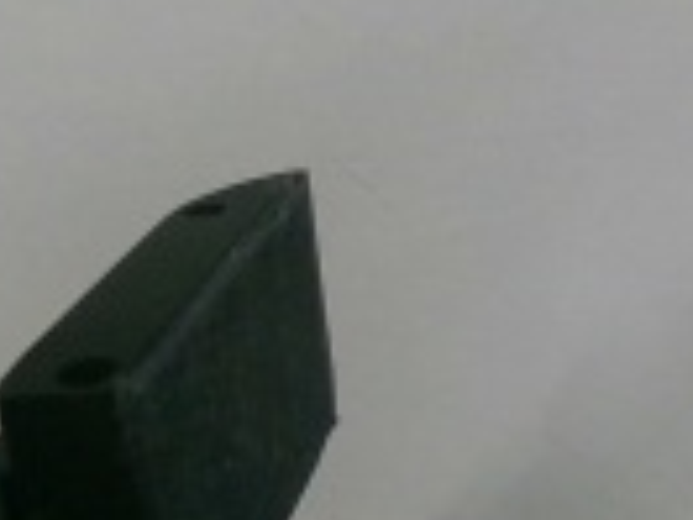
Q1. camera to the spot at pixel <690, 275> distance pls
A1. 0.153 m

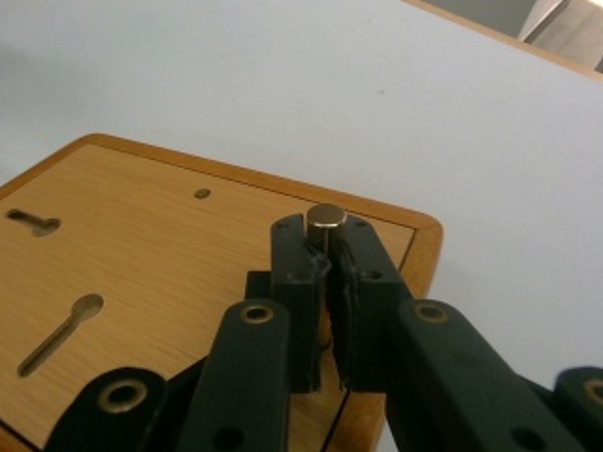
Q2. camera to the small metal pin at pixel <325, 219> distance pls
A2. 0.096 m

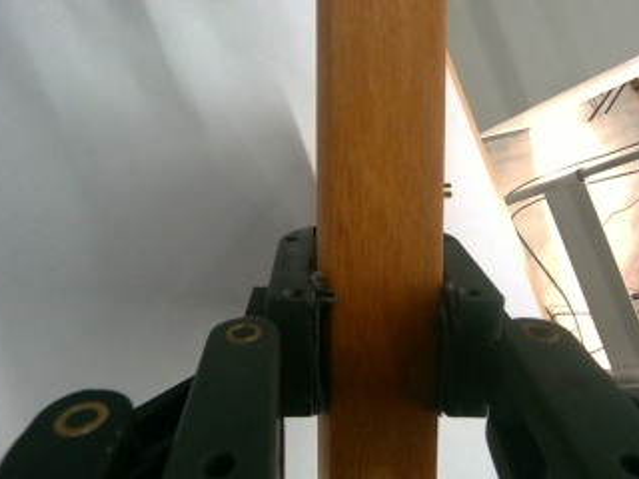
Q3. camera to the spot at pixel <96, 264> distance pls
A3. 0.171 m

